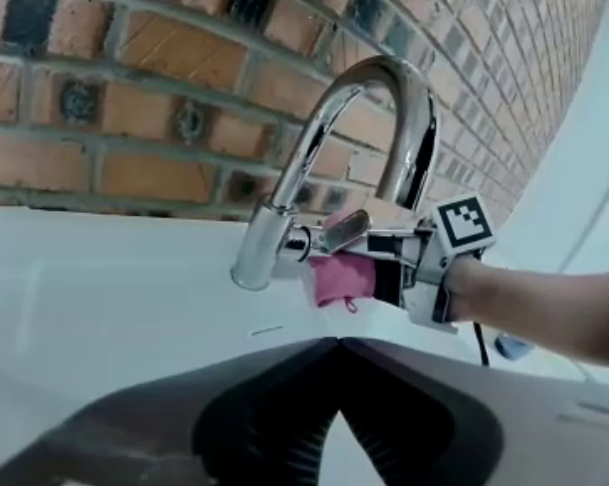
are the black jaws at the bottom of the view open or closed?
they look closed, with their tips touching.

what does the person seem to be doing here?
wiping the faucet with a cloth

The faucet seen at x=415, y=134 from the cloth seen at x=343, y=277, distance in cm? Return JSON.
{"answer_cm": 23}

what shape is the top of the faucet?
it's a rounded arch, like an upside-down u.

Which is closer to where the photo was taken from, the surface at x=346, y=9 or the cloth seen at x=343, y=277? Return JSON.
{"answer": "surface at x=346, y=9"}

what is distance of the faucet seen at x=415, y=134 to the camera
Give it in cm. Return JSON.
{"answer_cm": 10}

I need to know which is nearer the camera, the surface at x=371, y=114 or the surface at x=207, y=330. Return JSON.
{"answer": "surface at x=207, y=330"}

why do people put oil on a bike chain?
it cuts down friction and helps stop rust.

